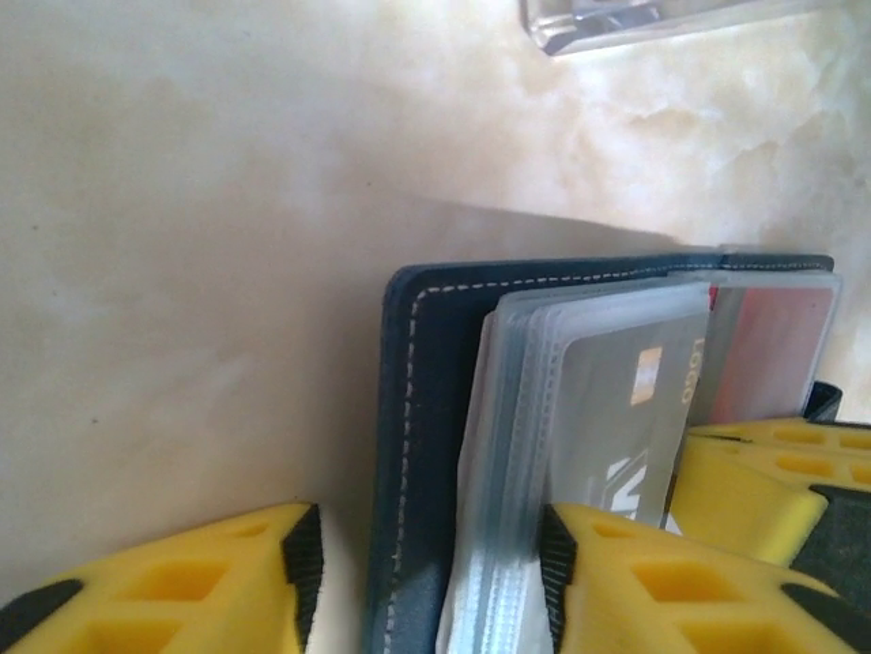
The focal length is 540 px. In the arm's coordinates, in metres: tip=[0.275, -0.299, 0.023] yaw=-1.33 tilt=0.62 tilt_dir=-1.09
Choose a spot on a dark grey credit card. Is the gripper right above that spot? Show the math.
Dark grey credit card: pixel (626, 423)
Where the gripper would land: (431, 527)
Gap right in the image ~ 0.039 m
Gap up in the image ~ 0.013 m
Image right, in the arm's axes = (cos(yaw), sin(yaw)) = (cos(-1.33), sin(-1.33)) = (0.238, -0.971)
Image up, in the arm's axes = (-sin(yaw), cos(yaw)) = (0.971, 0.238)
Move = gap right * image right + gap up * image up = 0.039 * (0.238, -0.971) + 0.013 * (0.971, 0.238) = (0.022, -0.035) m
New position = tip + move = (0.275, -0.299) + (0.022, -0.035) = (0.297, -0.334) m
Length of the move = sqrt(0.022**2 + (-0.035)**2) = 0.041 m
Lined up (within 0.02 m)? 0.041 >= 0.02, so no
